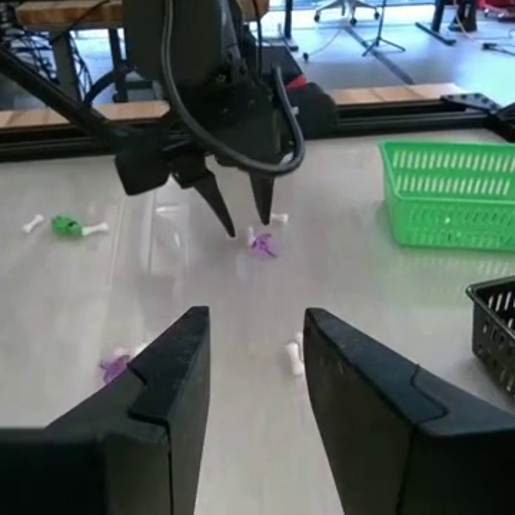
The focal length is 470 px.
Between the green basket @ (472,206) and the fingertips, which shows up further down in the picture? the fingertips
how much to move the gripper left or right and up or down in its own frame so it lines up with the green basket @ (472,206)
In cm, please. right by 19.1 cm, down by 4.0 cm
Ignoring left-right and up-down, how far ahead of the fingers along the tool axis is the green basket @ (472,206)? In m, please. around 0.269 m
